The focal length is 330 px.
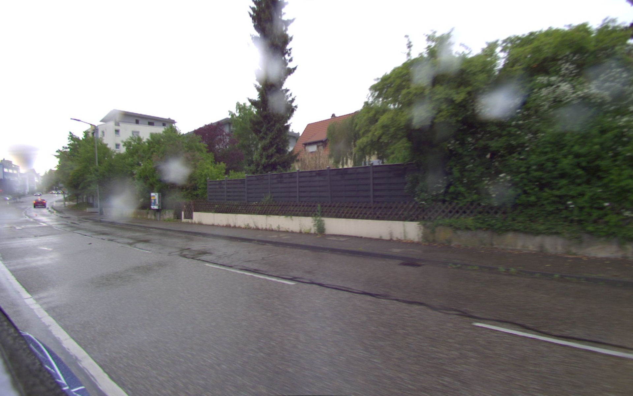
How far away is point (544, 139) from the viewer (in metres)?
7.53

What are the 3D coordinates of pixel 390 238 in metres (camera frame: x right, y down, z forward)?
(2.50, 1.28, 10.34)

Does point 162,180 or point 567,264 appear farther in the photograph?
point 162,180

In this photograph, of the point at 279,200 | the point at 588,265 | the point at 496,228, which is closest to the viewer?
the point at 588,265

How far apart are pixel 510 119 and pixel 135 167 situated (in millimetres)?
24594

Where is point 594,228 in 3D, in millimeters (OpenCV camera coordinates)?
(6021, 646, 6995)

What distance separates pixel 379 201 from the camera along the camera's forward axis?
1150cm

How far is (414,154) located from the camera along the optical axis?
9868 millimetres

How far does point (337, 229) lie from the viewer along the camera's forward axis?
11.7 meters

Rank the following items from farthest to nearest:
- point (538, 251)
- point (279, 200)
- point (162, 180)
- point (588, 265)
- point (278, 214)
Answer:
1. point (162, 180)
2. point (279, 200)
3. point (278, 214)
4. point (538, 251)
5. point (588, 265)

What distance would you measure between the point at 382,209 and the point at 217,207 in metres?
9.74

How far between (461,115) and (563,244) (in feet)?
12.3

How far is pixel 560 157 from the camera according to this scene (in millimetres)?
7558

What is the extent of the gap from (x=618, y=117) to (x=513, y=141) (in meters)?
2.00

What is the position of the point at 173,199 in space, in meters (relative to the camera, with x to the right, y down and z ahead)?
(-8.81, 0.14, 21.07)

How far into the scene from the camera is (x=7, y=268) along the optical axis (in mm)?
7817

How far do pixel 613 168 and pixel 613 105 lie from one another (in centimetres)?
148

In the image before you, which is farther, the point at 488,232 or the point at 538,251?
the point at 488,232

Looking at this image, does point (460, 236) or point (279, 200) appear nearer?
point (460, 236)

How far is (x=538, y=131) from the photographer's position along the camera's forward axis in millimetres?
8531

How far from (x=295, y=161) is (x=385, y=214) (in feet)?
30.3

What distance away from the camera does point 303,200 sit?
14054mm

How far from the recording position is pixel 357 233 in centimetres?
1119
